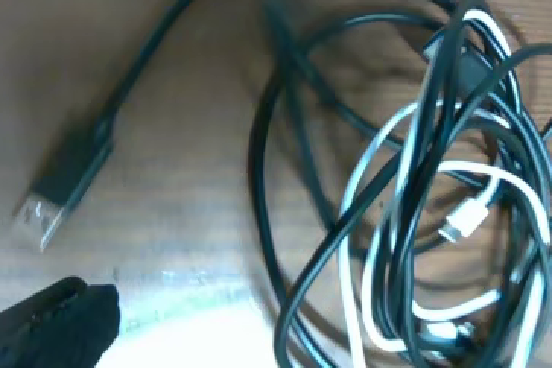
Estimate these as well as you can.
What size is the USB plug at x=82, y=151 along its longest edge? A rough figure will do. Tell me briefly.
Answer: Roughly 0.04 meters at its longest.
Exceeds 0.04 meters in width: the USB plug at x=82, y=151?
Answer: no
